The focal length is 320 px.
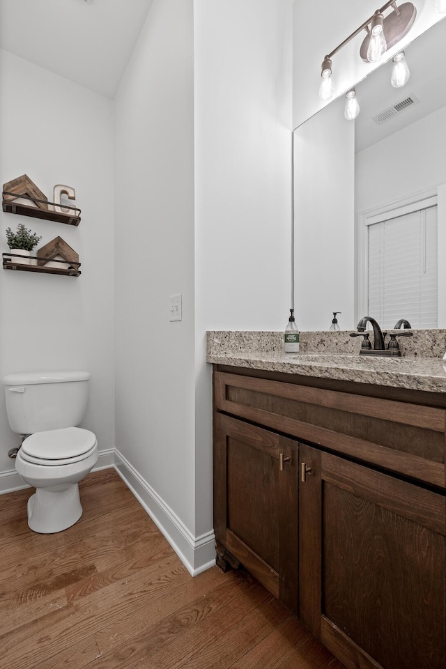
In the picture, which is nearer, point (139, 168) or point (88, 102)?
point (139, 168)

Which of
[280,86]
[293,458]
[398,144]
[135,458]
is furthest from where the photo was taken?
[135,458]

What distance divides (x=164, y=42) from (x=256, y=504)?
202 centimetres

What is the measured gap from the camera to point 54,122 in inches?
81.6

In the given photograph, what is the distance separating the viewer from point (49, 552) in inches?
54.9

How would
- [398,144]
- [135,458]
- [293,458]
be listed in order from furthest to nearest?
[135,458]
[398,144]
[293,458]

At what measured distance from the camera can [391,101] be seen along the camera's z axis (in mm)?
1266

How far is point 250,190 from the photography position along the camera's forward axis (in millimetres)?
1474

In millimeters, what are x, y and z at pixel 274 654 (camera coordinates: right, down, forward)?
(152, 938, 950)

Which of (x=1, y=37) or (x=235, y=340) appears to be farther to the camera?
(x=1, y=37)

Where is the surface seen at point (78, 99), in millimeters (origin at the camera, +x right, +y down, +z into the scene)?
(-965, -1570, 2160)

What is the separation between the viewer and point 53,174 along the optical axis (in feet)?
6.78

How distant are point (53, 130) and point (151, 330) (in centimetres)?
152

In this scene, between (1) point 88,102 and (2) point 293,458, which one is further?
(1) point 88,102

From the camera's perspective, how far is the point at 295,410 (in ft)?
3.04

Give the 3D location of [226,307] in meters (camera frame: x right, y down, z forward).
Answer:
(0.02, -0.11, 1.37)

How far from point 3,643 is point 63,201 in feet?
7.05

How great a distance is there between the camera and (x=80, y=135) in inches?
85.4

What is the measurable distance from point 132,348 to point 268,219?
42.3 inches

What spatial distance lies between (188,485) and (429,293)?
1.16m

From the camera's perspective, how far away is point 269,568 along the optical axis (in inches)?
40.3

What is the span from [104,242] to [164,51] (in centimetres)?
115

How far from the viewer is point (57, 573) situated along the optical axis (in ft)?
4.18
